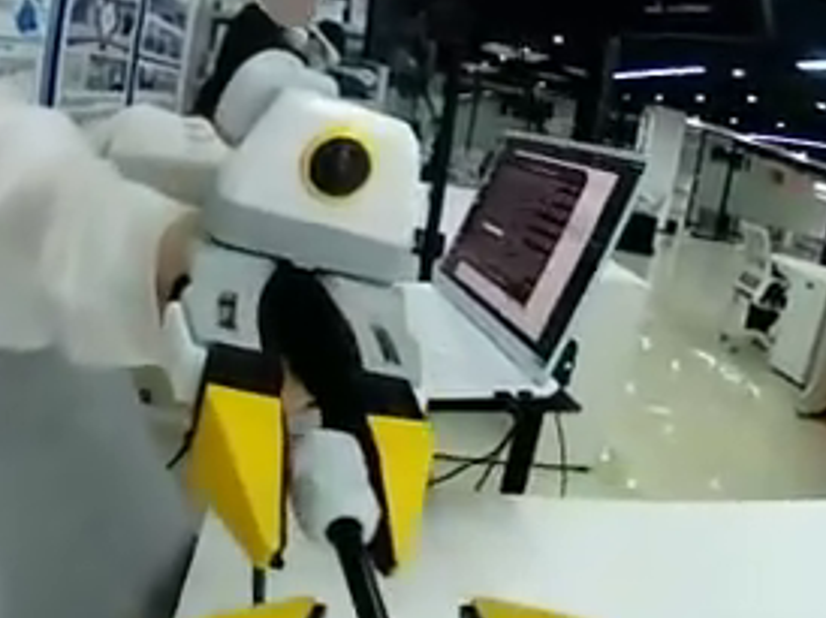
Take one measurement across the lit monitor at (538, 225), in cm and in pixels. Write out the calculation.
True span ≈ 23.5 cm
Edges: (489, 330), (577, 145)
Span in the image = √((577 − 489)² + (330 − 145)²) = 205 px
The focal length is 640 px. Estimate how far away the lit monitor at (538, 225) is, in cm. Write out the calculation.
Distance = focal length × true span / span in the image = 640 × 23.5 / 205 = 73.4 cm
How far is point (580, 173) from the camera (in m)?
0.655
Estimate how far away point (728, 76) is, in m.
4.934
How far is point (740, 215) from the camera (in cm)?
525.3
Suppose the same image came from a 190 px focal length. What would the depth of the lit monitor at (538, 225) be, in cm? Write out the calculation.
Distance = focal length × true span / span in the image = 190 × 23.5 / 205 = 21.8 cm
